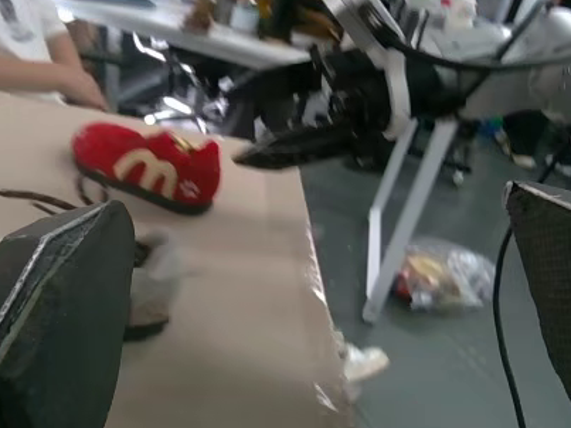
When point [527, 251] and point [70, 169] are compared by distance to the camera, the closer is point [527, 251].
From the viewpoint of this photo, point [527, 71] is 0.384 m away.
Measured from the camera, the closer of point [245, 349] and point [97, 200] is point [245, 349].
Taking depth into account, point [527, 71] and point [60, 156] are 0.450 m apart.
From point [245, 349] to point [203, 170] it is 0.192 m.
The depth of point [203, 170] is 0.524 m.
The depth of point [60, 156] is 0.577 m.
